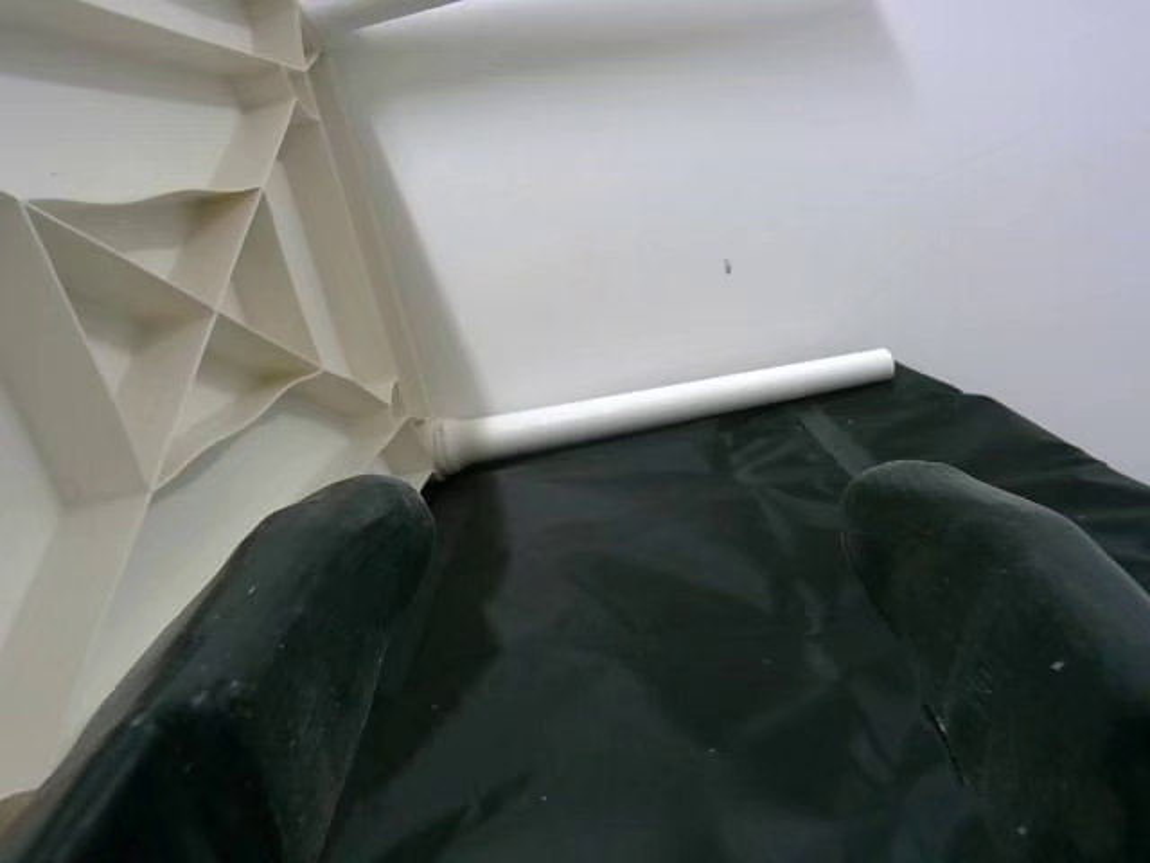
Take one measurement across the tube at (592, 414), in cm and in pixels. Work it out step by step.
True span ≈ 39.6 cm
Endpoints: (430, 450), (888, 350)
Span in pixels = sqrt((888 - 430)^2 + (450 - 350)^2) = 469 px
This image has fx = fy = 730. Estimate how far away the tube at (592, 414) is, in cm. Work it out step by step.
Depth = focal length * true span / span in pixels = 730 * 39.6 / 469 = 61.6 cm
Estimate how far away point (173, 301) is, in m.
0.264
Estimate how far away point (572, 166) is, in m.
0.591
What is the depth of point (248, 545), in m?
0.074
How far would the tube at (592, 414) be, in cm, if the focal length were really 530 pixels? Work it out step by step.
Depth = focal length * true span / span in pixels = 530 * 39.6 / 469 = 44.8 cm
